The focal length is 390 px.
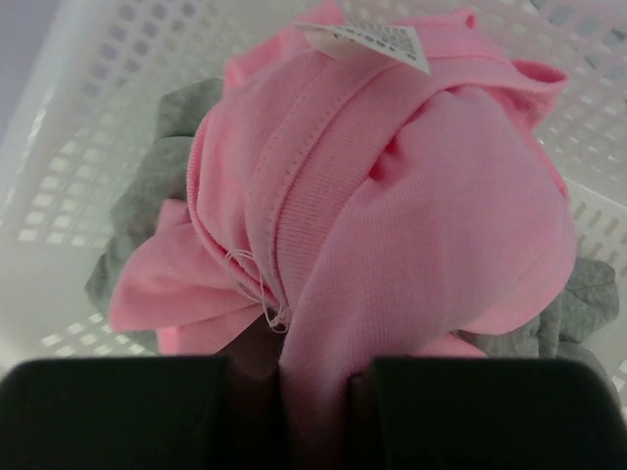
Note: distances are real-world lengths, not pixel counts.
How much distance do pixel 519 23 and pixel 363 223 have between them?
0.450 feet

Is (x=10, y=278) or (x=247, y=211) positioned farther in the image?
(x=10, y=278)

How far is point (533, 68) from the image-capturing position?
134mm

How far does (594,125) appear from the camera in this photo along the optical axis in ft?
0.596

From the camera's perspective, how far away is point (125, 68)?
19.2 cm

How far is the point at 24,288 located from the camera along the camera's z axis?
0.198 metres

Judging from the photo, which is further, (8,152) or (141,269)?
(8,152)

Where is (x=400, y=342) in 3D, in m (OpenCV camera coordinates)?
(0.017, 0.021, 0.078)

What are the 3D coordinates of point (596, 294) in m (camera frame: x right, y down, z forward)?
(0.144, 0.028, 0.196)

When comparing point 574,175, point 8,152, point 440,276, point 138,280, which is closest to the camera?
point 440,276

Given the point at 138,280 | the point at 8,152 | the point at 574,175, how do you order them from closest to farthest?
1. the point at 138,280
2. the point at 8,152
3. the point at 574,175

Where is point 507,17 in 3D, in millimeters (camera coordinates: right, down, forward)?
(80, -93, 158)

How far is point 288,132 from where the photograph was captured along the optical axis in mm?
92

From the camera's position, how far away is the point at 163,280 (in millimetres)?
122

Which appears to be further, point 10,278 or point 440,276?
point 10,278

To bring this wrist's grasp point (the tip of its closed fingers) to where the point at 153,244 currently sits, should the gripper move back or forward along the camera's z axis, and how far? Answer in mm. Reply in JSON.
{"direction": "back", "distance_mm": 21}

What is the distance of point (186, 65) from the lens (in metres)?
0.210

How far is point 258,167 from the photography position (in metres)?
0.095

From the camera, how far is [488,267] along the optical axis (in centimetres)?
8.5

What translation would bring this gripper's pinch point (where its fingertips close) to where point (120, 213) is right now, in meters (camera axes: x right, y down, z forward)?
(-0.095, -0.032, 0.038)

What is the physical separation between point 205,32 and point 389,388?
22.9 cm

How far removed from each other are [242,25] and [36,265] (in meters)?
0.173

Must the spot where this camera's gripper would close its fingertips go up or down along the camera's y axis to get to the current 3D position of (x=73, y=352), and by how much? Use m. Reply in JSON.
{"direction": "down", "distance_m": 0.039}

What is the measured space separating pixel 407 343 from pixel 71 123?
7.56 inches

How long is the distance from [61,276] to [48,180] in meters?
0.054

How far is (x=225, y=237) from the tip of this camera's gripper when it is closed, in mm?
52

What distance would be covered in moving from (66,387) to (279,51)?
0.136 meters
